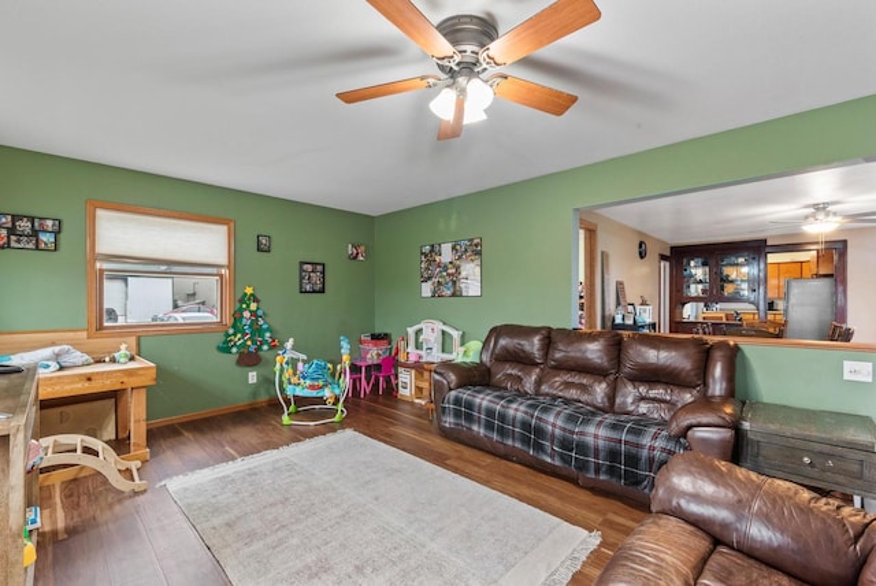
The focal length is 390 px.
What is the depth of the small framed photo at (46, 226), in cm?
327.0
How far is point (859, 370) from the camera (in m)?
2.426
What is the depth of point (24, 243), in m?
3.184
